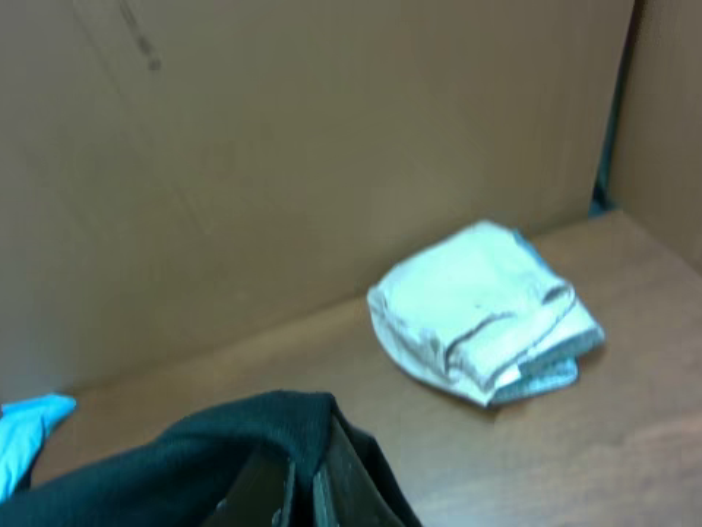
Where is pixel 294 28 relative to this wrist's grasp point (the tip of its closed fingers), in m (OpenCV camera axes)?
(-0.056, -0.307, 0.450)

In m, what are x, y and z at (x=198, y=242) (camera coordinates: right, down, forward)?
(-0.235, -0.033, 0.709)

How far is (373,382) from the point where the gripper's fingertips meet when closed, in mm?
681

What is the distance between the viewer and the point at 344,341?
0.827 m

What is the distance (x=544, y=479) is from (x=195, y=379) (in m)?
0.573

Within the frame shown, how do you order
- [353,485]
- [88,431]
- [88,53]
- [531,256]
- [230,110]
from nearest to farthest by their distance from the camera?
[353,485] → [88,53] → [230,110] → [531,256] → [88,431]

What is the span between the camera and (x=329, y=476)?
0.065 m

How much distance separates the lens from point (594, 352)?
71.1cm

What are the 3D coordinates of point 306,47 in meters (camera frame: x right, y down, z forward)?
(-0.054, -0.259, 0.563)

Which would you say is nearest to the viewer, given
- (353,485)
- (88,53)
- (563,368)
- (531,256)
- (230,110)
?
(353,485)

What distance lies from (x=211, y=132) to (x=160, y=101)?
2.89 inches

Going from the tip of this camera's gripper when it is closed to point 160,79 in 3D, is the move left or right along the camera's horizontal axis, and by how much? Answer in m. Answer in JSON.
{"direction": "left", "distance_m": 0.214}

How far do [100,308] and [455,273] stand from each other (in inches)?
22.60

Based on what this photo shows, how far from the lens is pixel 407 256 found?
868 millimetres

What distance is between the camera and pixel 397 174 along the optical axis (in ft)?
2.417

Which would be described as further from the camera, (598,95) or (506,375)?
(598,95)

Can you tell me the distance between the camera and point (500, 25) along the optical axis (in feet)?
2.044

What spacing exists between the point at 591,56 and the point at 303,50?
417 millimetres

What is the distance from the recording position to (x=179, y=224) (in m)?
0.677

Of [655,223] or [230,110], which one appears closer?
[230,110]

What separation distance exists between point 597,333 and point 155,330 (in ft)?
2.258

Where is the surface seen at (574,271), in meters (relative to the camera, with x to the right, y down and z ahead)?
(0.365, 0.013, 0.823)

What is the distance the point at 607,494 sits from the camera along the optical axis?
0.582 meters

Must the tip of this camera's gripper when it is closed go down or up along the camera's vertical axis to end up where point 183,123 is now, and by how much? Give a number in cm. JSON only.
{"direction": "up", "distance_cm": 21.0}

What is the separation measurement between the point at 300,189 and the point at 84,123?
0.982 ft

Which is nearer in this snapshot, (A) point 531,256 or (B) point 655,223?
(A) point 531,256

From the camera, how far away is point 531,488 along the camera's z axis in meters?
0.603
